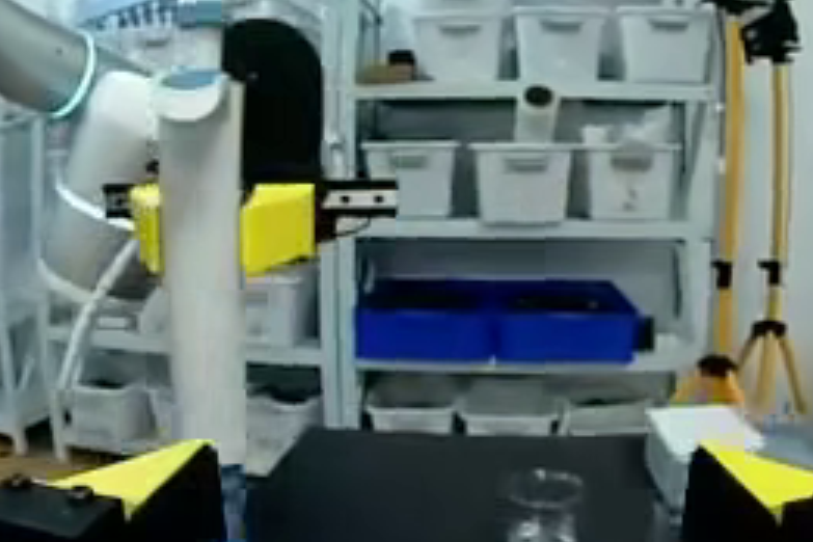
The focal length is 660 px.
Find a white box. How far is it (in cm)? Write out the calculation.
Location: (518, 175)
Opposite edges: (478, 183), (568, 183)
Size in pixels = 568 − 478 = 90 px
True size ≈ 25.9 cm
Distance = focal length × true size ÷ size in pixels = 660 × 25.9 ÷ 90 = 189.9 cm
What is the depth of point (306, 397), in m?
2.171
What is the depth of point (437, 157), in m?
1.977
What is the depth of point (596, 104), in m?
2.238
